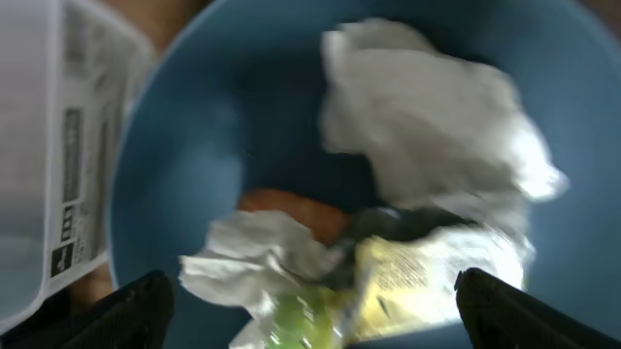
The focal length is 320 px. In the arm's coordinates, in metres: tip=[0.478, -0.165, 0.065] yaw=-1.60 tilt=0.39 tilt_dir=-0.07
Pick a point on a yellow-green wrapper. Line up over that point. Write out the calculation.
Yellow-green wrapper: at (417, 281)
Where the gripper would land: (309, 266)
Offset right in the image ~ 0.040 m
Offset up in the image ~ -0.007 m
Image right, in the arm's axes = (cos(yaw), sin(yaw)) = (cos(-1.60), sin(-1.60)) = (-0.029, -1.000)
Image up, in the arm's axes = (-sin(yaw), cos(yaw)) = (1.000, -0.029)
Move = offset right * image right + offset up * image up = 0.040 * (-0.029, -1.000) + (-0.007) * (1.000, -0.029) = (-0.008, -0.040) m
Goal = tip + move = (0.478, -0.165) + (-0.008, -0.040) = (0.470, -0.205) m
Length of the move = sqrt((-0.008)**2 + (-0.040)**2) = 0.041 m
Already lined up (within 0.02 m)? 0.041 >= 0.02, so no
